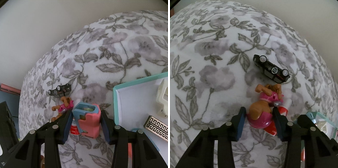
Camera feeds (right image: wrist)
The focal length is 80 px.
Question: how much behind the red-and-white tube near (271,129) is the point at (217,29)
(Unit: mm)
Answer: 41

Question: Next: the point at (293,58) or the point at (271,136), which is closer to the camera?
Answer: point at (271,136)

Question: Can you tell me whether the black toy car near (271,68) or the point at (276,24) is closer to the camera?
Answer: black toy car near (271,68)

Question: Give me the depth of the point at (221,84). (Unit: mm)
Answer: 125

